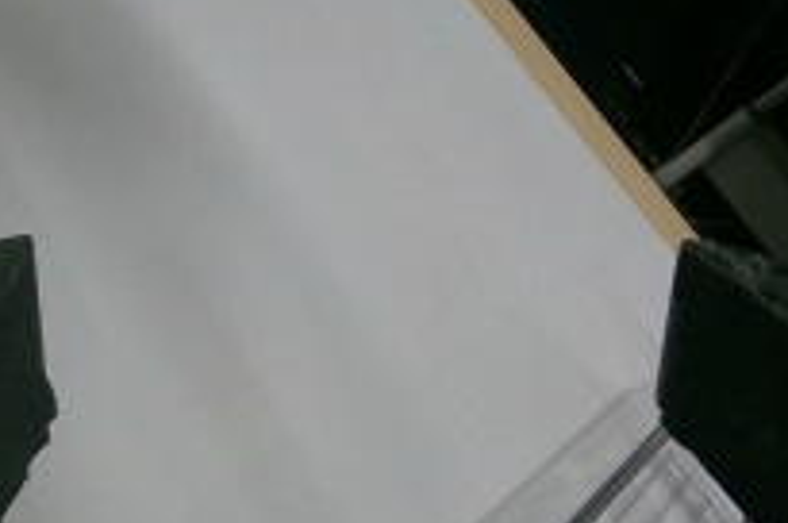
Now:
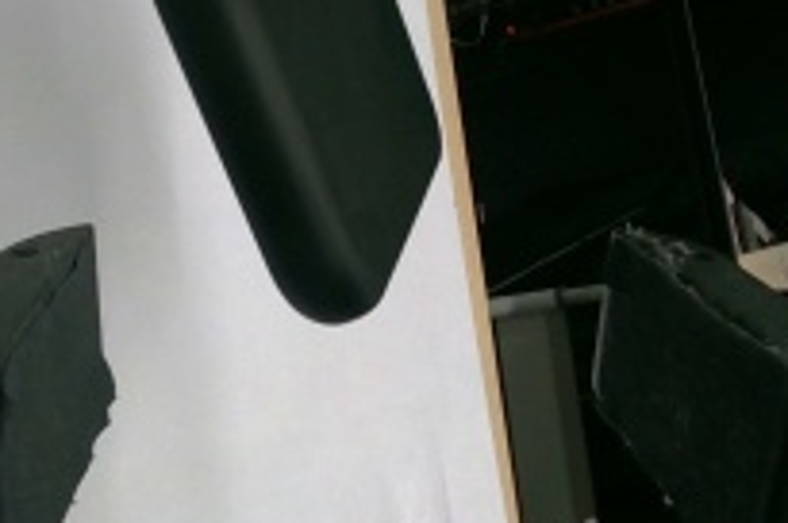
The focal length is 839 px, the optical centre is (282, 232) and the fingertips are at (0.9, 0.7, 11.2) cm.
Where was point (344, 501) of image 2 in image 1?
[533, 394]
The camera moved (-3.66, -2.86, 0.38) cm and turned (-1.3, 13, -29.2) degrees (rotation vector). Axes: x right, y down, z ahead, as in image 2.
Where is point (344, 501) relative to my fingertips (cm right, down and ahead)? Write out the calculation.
Same point in image 1: (533, 394)
Lens distortion: small
Corrected for the turn = (533, 394) rotated by (1.3, -13, 29.2) degrees = (242, 422)
Parallax in x = 242 - 344 = -102 px
Pixels from centre = 242 - 282 = -40 px
Depth = (focal length * move right - pixels from centre * move ahead) / parallax = (839 * (-3.66) - (-40) * 0.38) / (-102) = (-3070.74 - (-15.2)) / (-102) = -3055.54 / (-102) = 30.0 cm
Right of the camera = (x - centre x) * depth / focal length = (344 - 282) * 30.0 / 839 = 2.2 cm
Down from the camera = (y - centre y) * depth / focal length = (501 - 232) * 30.0 / 839 = 9.6 cm
From the fingertips = (right, down, depth) - fingertips = (2.2, 9.6, 30.0) - (0.9, 0.7, 11.2) = (1.3, 8.9, 18.8) cm
If I closed now, would that point be between the fingertips? no
